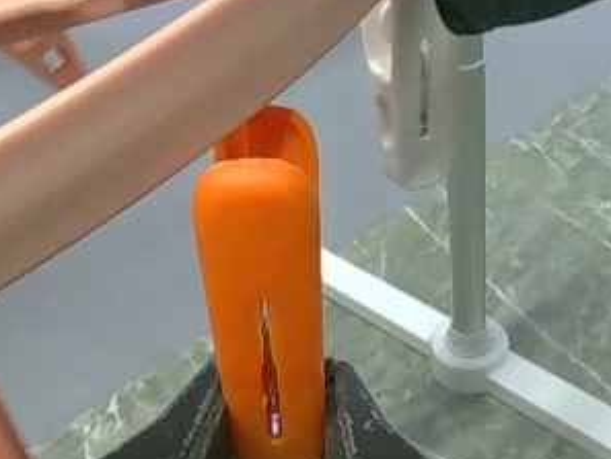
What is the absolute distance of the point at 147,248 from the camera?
608 millimetres

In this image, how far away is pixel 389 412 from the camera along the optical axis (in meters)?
0.577

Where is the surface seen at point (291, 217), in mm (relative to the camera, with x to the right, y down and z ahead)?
(-2, -1, 99)

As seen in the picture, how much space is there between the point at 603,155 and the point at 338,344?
362 mm

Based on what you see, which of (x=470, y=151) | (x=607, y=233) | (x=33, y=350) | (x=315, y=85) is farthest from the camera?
(x=607, y=233)

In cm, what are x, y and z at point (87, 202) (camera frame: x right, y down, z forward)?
(-2.7, -0.3, 10.1)

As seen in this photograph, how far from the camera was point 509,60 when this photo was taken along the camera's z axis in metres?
0.812

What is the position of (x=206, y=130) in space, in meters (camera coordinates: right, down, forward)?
(-0.013, -0.013, 0.106)

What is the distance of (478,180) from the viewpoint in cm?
49.5

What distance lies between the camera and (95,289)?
59.1 centimetres

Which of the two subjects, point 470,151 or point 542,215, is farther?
point 542,215

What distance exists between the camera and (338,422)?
0.107m

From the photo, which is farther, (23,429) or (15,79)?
(23,429)

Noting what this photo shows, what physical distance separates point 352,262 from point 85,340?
0.807ft

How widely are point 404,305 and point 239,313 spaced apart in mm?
538

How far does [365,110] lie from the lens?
70.3 centimetres

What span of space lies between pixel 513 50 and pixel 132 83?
764 millimetres

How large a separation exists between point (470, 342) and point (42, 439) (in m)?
0.327

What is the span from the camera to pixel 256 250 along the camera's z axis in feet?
0.330

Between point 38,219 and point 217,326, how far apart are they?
2.6 cm

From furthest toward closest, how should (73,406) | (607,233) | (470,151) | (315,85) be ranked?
(607,233) → (315,85) → (73,406) → (470,151)

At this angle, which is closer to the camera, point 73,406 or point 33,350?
point 33,350

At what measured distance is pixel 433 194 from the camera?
2.599 feet
